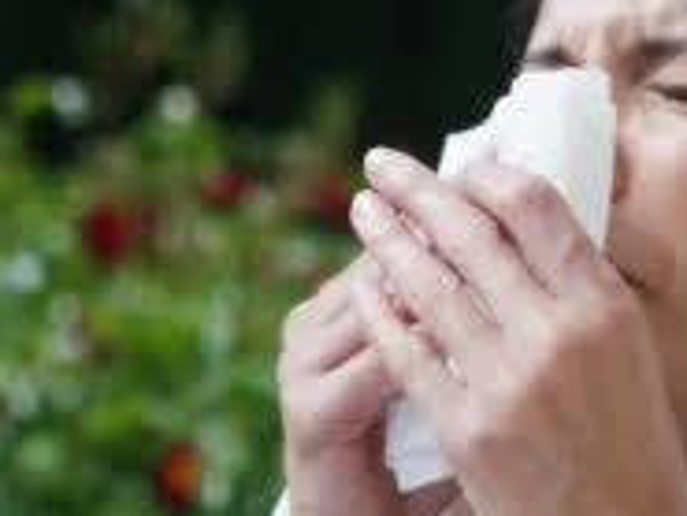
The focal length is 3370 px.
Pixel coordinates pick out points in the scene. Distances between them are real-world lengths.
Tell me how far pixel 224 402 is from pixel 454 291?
2.29 meters

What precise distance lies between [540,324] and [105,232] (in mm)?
2738

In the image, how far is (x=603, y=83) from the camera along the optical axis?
1.50 metres

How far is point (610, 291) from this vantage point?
139 cm

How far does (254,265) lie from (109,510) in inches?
18.6

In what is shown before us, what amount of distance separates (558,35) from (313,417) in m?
0.21

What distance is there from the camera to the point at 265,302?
12.9 ft

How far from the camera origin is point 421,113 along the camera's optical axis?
433 inches

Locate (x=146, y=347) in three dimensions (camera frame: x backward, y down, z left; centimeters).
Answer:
(-390, 10, 23)

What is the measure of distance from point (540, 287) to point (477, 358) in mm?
41

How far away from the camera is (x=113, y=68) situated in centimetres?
462

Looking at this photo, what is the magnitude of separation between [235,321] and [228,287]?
13 centimetres

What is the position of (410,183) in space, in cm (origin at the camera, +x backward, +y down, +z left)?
(-145, -3, -3)

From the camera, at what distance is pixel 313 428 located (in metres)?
1.57

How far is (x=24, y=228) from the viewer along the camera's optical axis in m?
4.29

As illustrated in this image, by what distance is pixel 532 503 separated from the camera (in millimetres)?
1384

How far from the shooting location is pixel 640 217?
151cm

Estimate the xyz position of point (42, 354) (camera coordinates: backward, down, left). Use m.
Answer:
(-3.92, 0.11, 0.35)
